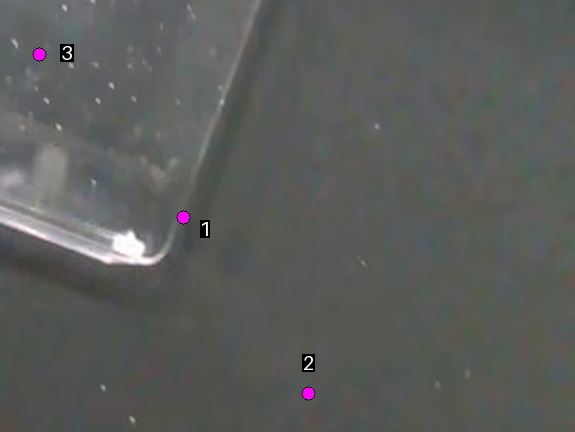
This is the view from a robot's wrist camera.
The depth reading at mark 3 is 0.320 metres.
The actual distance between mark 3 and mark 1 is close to 0.053 metres.
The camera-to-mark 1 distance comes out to 0.315 metres.
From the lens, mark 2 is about 0.309 metres away.
